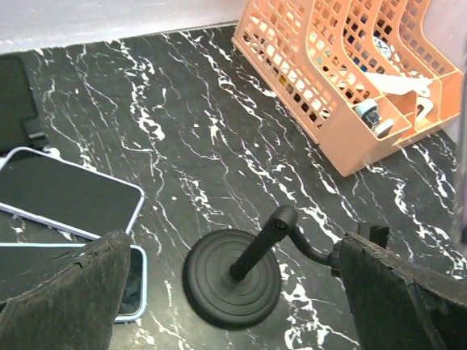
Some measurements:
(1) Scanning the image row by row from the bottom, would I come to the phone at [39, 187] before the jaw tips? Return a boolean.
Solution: False
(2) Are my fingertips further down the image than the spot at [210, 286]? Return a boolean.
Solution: False
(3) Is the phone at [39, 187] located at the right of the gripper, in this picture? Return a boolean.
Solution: False
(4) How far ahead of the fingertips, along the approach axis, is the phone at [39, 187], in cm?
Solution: Approximately 16.1 cm
